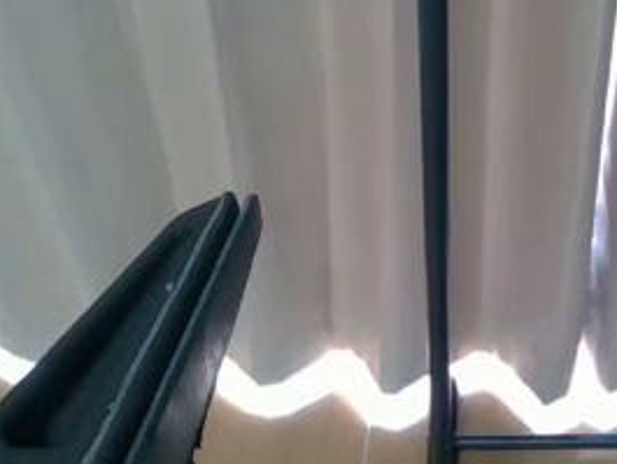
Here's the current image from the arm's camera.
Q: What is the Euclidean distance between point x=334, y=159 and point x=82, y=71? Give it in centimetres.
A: 29.0cm
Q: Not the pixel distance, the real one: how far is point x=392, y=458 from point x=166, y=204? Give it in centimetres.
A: 44.2cm
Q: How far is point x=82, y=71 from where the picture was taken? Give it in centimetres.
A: 92.7cm
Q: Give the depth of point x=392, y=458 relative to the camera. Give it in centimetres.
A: 100.0cm
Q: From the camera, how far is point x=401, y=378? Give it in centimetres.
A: 105.0cm
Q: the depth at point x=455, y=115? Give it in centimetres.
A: 85.6cm
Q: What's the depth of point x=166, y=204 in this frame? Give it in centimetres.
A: 105.6cm
